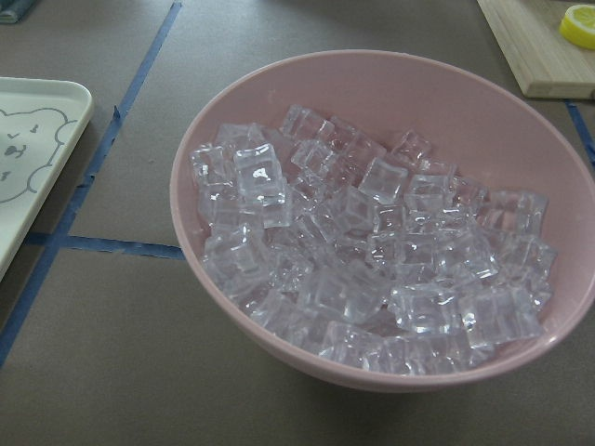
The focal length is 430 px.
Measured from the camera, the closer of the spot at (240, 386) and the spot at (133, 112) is the spot at (240, 386).
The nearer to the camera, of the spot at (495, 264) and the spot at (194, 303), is the spot at (495, 264).
